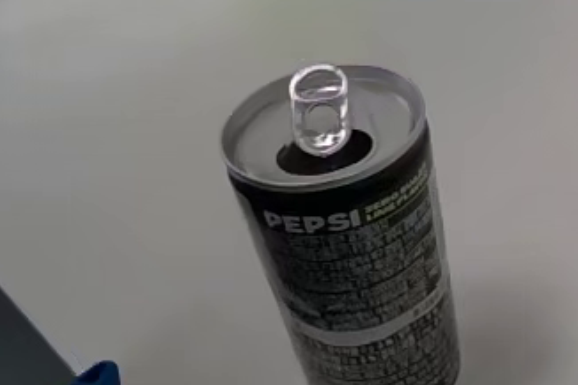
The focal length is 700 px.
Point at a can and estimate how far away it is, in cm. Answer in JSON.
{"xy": [339, 197], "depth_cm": 15.8}
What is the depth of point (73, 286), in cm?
29.5
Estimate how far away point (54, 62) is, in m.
0.47
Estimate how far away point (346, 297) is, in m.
0.18
